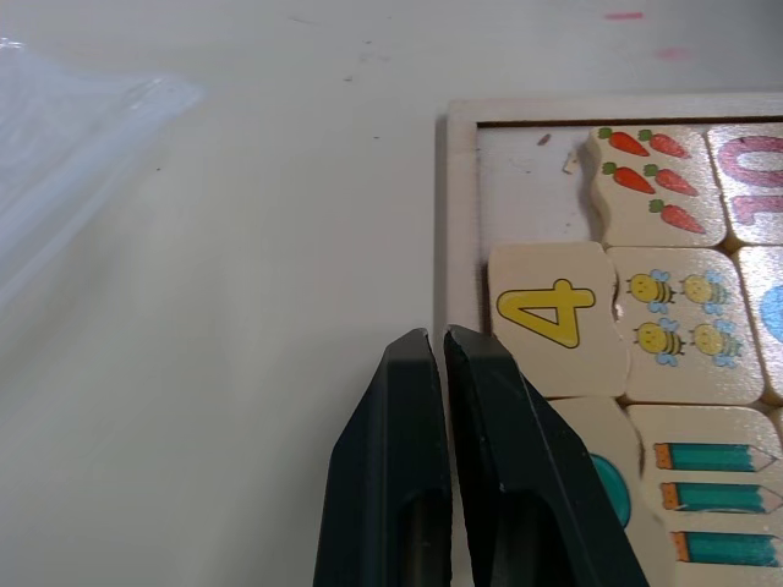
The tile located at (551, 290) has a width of 3 cm.
